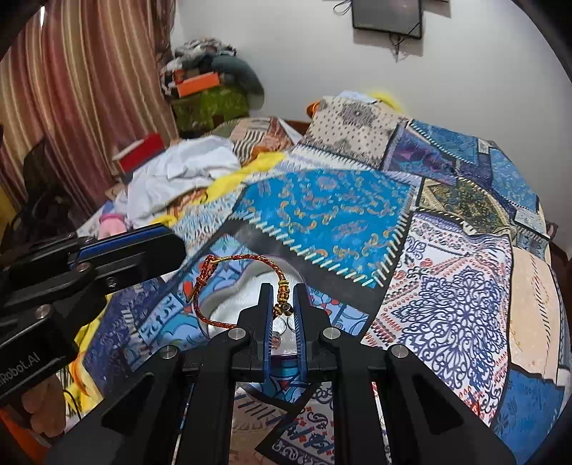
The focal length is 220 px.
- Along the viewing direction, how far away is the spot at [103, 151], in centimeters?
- The spot at [103, 151] sits 114cm from the camera.
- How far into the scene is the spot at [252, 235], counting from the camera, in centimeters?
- The spot at [252, 235] lies at roughly 26cm from the camera.
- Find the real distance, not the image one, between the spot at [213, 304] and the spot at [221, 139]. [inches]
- Straight-line distance, the spot at [213, 304] to the spot at [221, 139]: 35in.
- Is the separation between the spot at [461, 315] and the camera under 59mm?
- No
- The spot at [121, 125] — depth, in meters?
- The camera sees the spot at [121, 125] at a depth of 1.19m.
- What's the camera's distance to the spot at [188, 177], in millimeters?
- The estimated depth of the spot at [188, 177] from the camera is 656mm.
